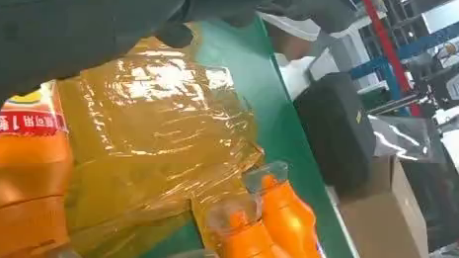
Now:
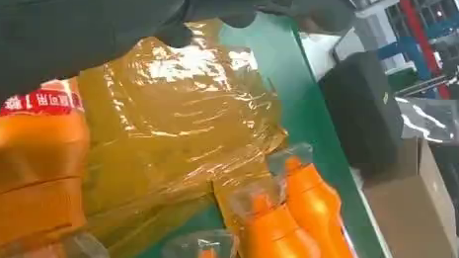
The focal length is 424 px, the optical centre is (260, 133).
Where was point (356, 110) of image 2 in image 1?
[330, 128]
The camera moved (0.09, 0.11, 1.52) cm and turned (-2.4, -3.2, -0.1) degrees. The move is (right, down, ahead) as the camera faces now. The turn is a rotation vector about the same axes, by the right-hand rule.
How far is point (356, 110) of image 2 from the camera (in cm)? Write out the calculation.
In image 1: (330, 128)
Lens distortion: small
With the camera's turn undone = (330, 128) rotated by (2.4, 3.2, 0.1) degrees = (355, 110)
Parallax in x = 355 - 356 = -1 px, too small to triangulate
Depth by eye ≈ 86.2 cm
